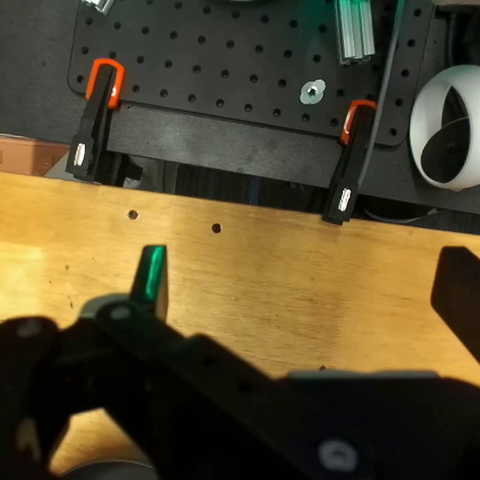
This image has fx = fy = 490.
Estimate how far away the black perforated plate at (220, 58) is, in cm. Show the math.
Actual size ≈ 28.7 cm
Edges: (70, 66), (384, 66)
Size in pixels = 384 - 70 = 314 px
Distance = focal length · actual size / size in pixels = 490 · 28.7 / 314 = 44.8 cm
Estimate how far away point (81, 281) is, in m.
0.489
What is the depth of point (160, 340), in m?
0.099
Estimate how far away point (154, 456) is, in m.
0.102
